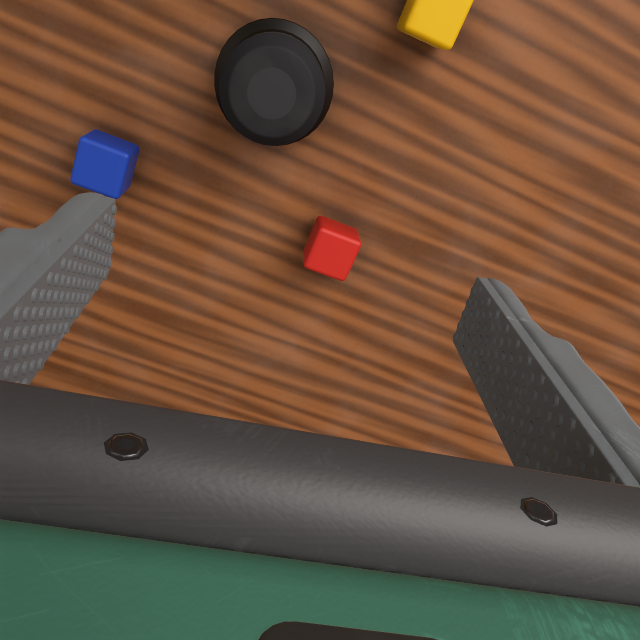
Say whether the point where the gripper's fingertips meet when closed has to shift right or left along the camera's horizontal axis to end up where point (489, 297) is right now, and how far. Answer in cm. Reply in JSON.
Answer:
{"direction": "right", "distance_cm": 5.7}

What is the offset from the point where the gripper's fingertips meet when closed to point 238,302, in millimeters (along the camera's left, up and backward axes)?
(51, -2, -242)

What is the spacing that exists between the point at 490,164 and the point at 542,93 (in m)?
0.051

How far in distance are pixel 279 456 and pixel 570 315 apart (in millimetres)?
418

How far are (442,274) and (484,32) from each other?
156 mm

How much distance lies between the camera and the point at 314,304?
0.430 metres

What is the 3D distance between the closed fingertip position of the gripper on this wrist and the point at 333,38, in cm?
22.6

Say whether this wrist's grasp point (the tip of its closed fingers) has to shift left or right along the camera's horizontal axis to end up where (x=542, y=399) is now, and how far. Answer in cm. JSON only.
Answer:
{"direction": "right", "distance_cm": 5.8}

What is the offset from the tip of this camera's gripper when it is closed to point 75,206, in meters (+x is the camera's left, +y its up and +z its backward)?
(0.057, 0.016, 0.028)

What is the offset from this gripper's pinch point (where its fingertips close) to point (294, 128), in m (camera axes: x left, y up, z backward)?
(0.006, 0.091, -0.141)

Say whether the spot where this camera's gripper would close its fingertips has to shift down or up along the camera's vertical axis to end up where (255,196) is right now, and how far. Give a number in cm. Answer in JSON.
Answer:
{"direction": "up", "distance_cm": 6.7}

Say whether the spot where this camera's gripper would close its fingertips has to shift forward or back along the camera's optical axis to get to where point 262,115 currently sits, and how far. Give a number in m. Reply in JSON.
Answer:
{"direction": "forward", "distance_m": 0.135}

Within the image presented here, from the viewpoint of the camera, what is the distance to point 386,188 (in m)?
0.394

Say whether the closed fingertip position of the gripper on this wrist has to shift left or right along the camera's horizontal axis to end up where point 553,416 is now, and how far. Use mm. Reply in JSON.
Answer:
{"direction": "right", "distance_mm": 58}

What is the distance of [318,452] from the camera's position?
0.243 feet

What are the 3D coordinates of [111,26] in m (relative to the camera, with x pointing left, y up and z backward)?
(0.121, 0.170, -0.344)

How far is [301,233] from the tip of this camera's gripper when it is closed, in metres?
0.225

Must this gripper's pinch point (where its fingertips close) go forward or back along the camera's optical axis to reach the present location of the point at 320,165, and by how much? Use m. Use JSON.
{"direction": "forward", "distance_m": 0.200}

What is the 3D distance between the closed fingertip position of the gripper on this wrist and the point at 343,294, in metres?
0.244

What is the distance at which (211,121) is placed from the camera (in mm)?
370
